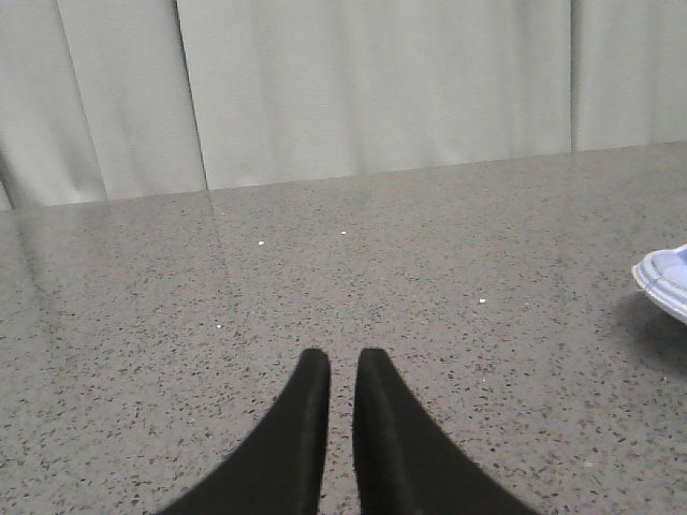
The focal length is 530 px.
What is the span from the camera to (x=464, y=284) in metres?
0.350

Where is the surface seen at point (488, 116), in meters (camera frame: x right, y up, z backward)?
(0.169, 0.140, -0.622)

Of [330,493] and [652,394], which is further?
[652,394]

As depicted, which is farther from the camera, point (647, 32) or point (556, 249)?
point (647, 32)

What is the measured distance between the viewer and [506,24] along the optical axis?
1.938 feet

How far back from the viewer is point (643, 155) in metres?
0.587

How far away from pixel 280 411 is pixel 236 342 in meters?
0.237

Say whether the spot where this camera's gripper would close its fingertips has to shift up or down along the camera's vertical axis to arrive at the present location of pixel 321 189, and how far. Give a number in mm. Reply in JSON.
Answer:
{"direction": "up", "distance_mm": 86}

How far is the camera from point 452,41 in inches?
23.32

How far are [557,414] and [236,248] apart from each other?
297mm

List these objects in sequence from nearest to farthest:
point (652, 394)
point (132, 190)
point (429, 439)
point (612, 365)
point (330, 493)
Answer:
point (429, 439) → point (330, 493) → point (652, 394) → point (612, 365) → point (132, 190)

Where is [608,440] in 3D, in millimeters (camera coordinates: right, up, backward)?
(107, -83, -216)

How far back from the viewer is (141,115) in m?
0.601

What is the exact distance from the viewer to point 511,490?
0.199 meters

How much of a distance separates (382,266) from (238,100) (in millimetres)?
309

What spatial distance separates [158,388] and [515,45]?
20.54 inches

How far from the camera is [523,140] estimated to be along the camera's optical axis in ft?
2.083

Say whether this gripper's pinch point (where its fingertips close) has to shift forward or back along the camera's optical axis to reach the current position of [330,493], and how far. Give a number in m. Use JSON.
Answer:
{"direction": "forward", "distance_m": 0.090}

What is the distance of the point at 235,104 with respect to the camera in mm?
598

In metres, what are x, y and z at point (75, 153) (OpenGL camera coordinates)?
(-0.312, 0.096, -0.620)

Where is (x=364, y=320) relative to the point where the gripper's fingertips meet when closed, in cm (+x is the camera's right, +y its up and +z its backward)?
(1.3, -1.8, -20.5)

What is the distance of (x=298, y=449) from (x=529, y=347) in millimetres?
232

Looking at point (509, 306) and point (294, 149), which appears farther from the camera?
point (294, 149)

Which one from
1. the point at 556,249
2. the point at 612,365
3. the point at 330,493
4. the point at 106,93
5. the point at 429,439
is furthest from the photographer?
the point at 106,93

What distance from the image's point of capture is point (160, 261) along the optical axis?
0.444 metres

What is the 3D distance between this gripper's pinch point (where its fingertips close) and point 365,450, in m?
0.024

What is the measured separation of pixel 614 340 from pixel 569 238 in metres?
0.137
